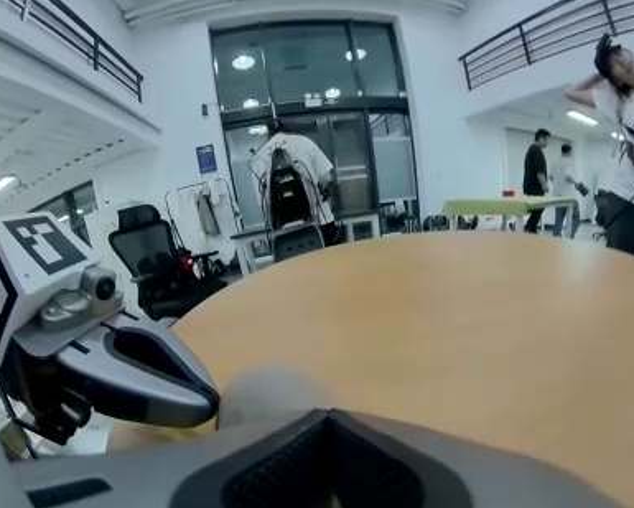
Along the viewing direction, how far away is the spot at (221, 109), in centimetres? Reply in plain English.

The distance between the lens and the spot at (221, 109) is 411.7 cm.

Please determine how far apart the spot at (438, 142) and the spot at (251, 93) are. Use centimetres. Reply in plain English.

As the crow flies, the spot at (438, 142) to the spot at (251, 93) is 354.7 cm.

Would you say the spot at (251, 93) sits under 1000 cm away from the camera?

yes

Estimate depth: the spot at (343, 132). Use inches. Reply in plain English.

The camera sees the spot at (343, 132) at a depth of 177.4 in.

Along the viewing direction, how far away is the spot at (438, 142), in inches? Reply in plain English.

From the lens, the spot at (438, 142) is about 171.3 in away.

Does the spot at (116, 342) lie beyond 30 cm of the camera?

no

